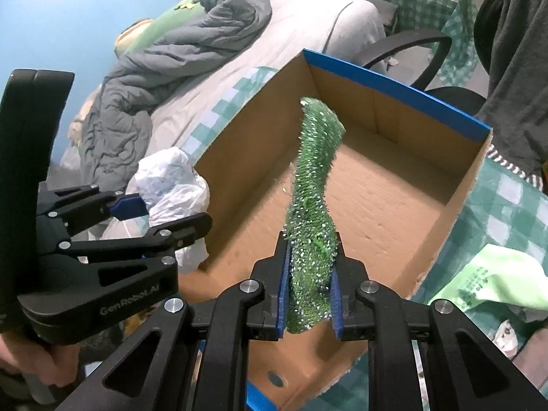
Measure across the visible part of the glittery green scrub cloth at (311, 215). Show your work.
Physical span ≈ 2.1 cm
Edges: (286, 214), (330, 217)
Span in pixels = √((330 − 286)² + (217 − 214)²) = 44 px
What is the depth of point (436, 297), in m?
0.216
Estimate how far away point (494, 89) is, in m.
0.438
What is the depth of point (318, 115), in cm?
11.0
